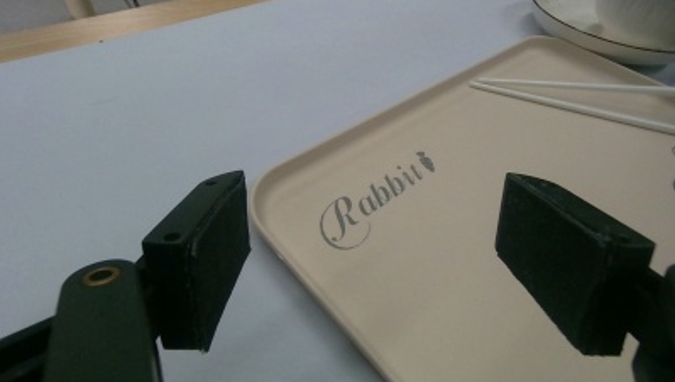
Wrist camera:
Please report the distance between the lens and the surface at <61, 141>.

24.8 cm

Please report the distance between the lens and the surface at <144, 212>.

21.5 cm

Please report the distance between the lens and the surface at <247, 286>.

18.9 cm

Please report the distance between the lens and the surface at <410, 134>.

27.5 cm

Please report the distance between the lens and the surface at <609, 81>.

35.6 cm

Please report the distance between the lens and the surface at <288, 10>.

40.4 cm

Find the depth of the surface at <269, 376>.

16.2 cm

